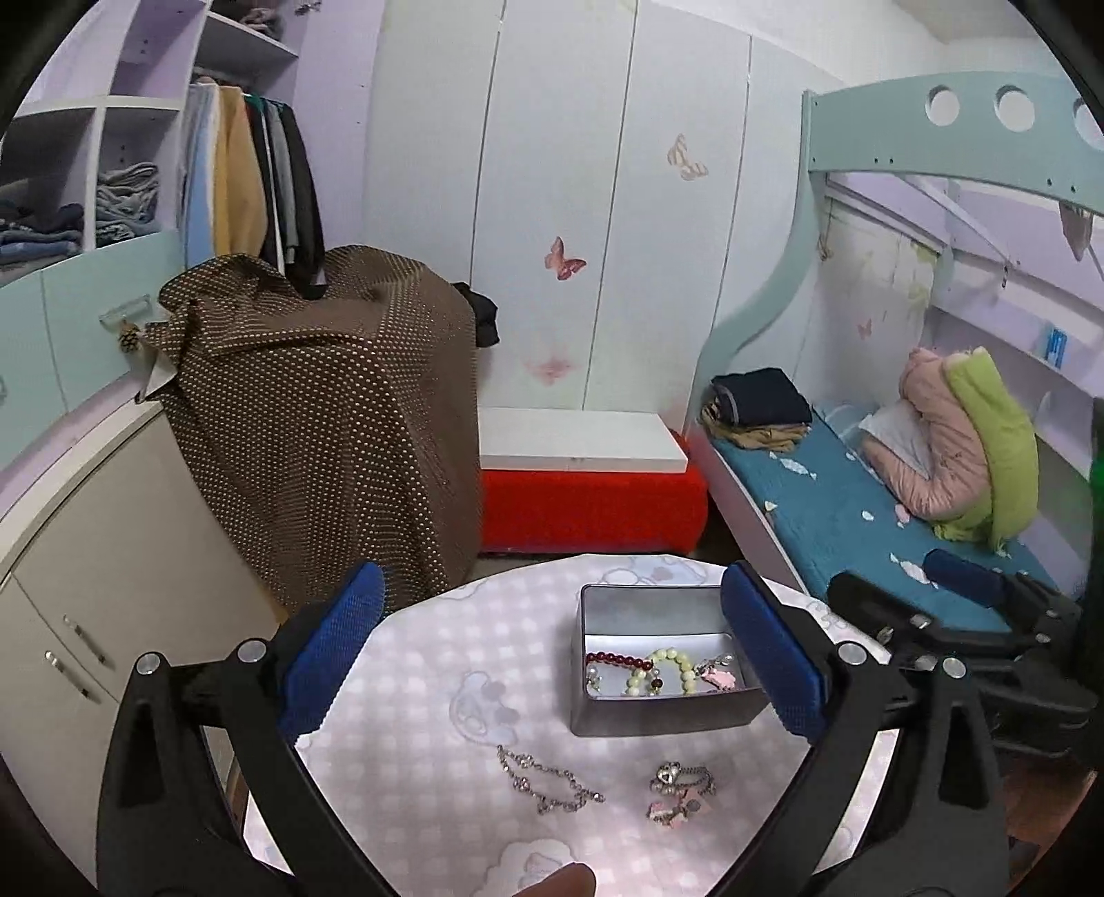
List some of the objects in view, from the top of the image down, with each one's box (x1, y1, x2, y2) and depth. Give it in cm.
white board: [584, 0, 750, 428]; 98.7 cm
white board: [472, 0, 635, 408]; 91.7 cm
white board: [717, 38, 843, 375]; 107.9 cm
brown polka dot cloth: [145, 246, 482, 612]; 56.2 cm
folded dark clothing: [452, 282, 500, 348]; 107.9 cm
folded dark clothing: [705, 368, 812, 427]; 118.1 cm
white board: [479, 407, 687, 474]; 121.0 cm
gray metal box: [571, 584, 769, 737]; 30.9 cm
silver charm bracelet: [497, 745, 605, 815]; 21.0 cm
silver charm bracelet: [650, 761, 716, 796]; 21.1 cm

